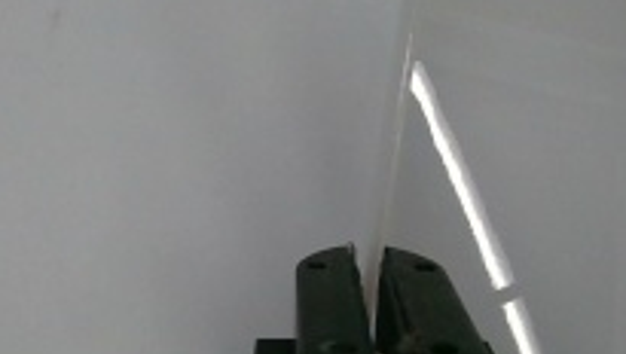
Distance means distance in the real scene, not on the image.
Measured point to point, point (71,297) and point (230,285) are 30 mm apart.
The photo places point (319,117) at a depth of 142 mm.
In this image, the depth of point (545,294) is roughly 99 mm.
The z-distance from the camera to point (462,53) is 115 mm.
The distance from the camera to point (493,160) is 105 mm.
